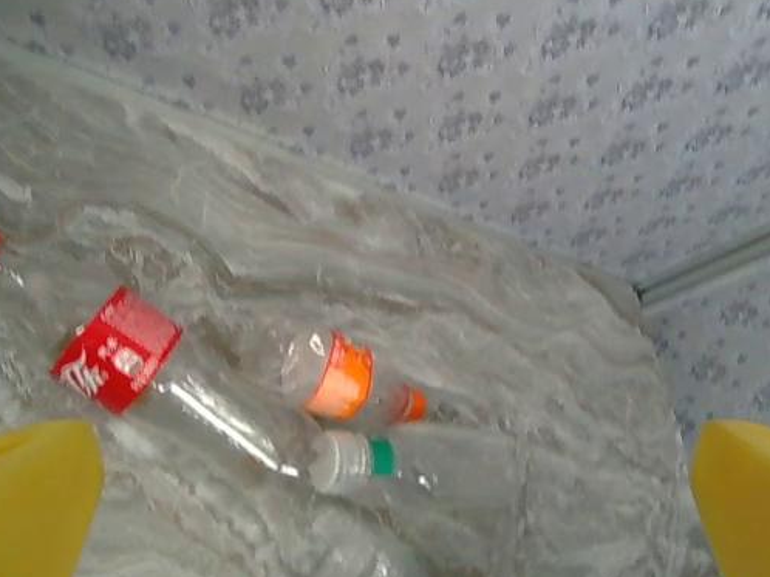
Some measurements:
To move the view from the red-label bottle at (118, 350) over to the green-cap bottle at (374, 455), should the frame pan right or left?
Answer: right
If the arm is centered on the orange-label bottle at (340, 378) and needs to be centered on the red-label bottle at (118, 350), does it move left or right in the camera view?
Answer: left
